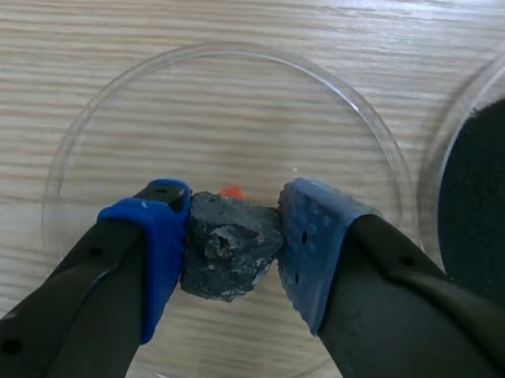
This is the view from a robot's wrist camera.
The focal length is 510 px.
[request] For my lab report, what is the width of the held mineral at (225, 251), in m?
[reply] 0.024 metres
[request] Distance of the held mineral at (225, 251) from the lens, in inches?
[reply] 5.1 inches
